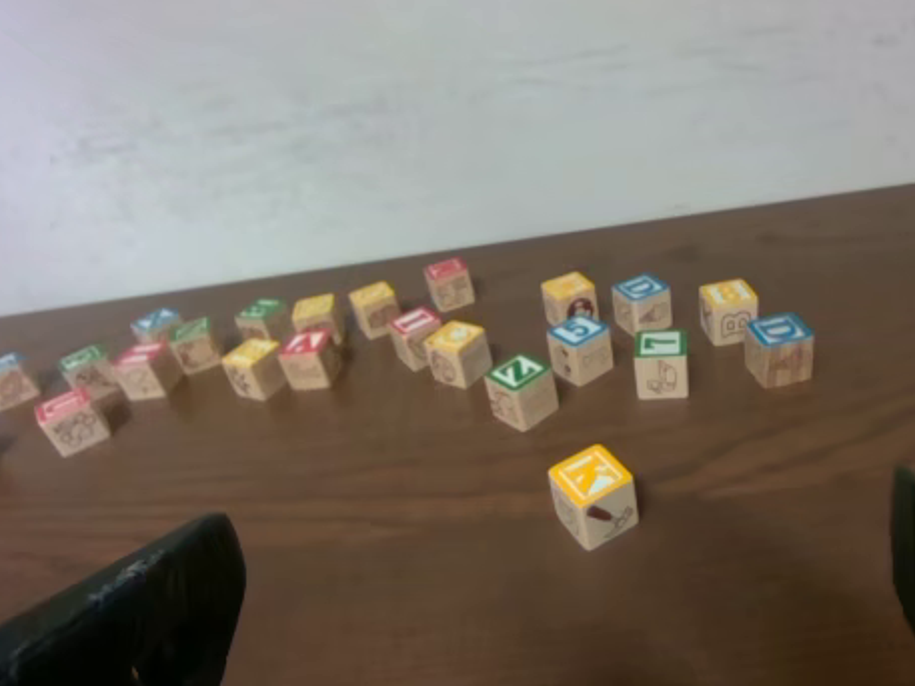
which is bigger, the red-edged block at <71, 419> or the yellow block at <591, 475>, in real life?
The red-edged block.

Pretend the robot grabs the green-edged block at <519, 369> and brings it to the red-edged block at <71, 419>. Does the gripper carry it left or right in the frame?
Left.

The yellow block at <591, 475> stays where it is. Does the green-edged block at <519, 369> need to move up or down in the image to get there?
Down.

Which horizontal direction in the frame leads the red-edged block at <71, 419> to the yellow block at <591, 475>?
Right.

